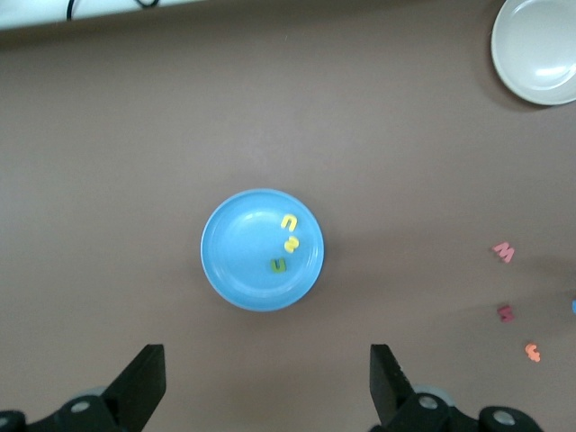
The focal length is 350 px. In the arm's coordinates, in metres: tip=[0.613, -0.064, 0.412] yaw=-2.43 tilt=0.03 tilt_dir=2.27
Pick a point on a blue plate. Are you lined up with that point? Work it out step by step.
Blue plate: at (263, 243)
Going straight down, the gripper lands at: (284, 227)
Gap right in the picture ≈ -0.037 m
Gap up in the picture ≈ -0.026 m
Picture right, in the arm's axes = (cos(yaw), sin(yaw)) = (cos(-2.43), sin(-2.43)) = (-0.757, -0.653)
Picture up, in the arm's axes = (-sin(yaw), cos(yaw)) = (0.653, -0.757)
Move = gap right × picture right + gap up × picture up = -0.037 × (-0.757, -0.653) + (-0.026) × (0.653, -0.757) = (0.011, 0.044) m
Goal = tip + move = (0.613, -0.064) + (0.011, 0.044) = (0.624, -0.020) m
Length of the move = √(0.011² + 0.044²) = 0.045 m
Lined up (within 0.02 m)? 0.045 ≥ 0.02, so no
